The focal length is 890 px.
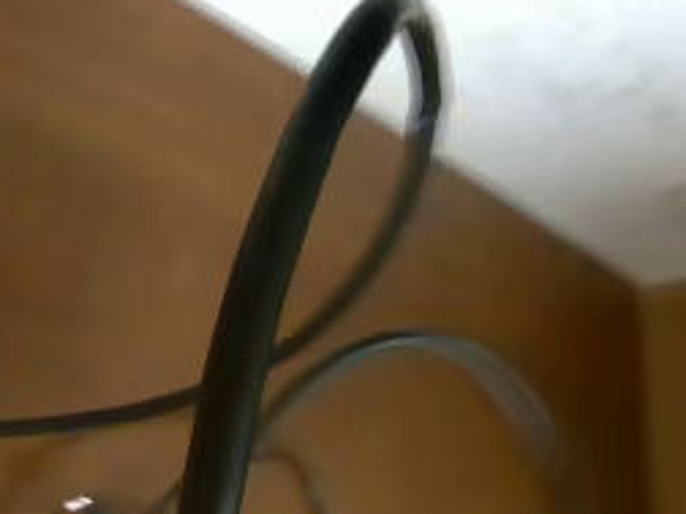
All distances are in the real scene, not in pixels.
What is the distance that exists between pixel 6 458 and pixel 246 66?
35.9 centimetres

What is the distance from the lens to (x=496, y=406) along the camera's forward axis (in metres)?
0.860

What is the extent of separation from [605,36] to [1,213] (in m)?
0.457

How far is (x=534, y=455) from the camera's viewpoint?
2.926 feet

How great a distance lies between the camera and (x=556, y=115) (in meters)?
0.798

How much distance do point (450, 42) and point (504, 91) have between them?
83 millimetres

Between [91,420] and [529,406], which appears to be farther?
[529,406]

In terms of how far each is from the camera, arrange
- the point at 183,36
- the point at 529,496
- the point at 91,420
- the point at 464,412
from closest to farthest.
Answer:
the point at 91,420 → the point at 183,36 → the point at 464,412 → the point at 529,496

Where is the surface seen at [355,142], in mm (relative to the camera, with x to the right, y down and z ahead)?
(7, -97, 777)

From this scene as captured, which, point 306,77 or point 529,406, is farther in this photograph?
point 529,406

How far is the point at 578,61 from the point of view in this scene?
72.1 centimetres

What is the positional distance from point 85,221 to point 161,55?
0.149 metres

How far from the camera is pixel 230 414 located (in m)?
0.083

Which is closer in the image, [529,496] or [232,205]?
[232,205]

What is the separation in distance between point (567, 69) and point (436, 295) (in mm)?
220

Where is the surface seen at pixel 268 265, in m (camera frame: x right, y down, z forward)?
(-0.008, 0.001, 0.089)

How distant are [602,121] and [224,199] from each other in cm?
35.4

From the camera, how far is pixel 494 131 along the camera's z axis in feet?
2.708

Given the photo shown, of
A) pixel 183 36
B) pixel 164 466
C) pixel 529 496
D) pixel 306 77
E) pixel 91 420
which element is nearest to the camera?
pixel 91 420

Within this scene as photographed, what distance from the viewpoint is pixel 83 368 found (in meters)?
0.522

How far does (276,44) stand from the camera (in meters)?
0.712

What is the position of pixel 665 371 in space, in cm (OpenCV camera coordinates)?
(37.7, 13.8, 111.0)

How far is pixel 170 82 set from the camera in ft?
2.057
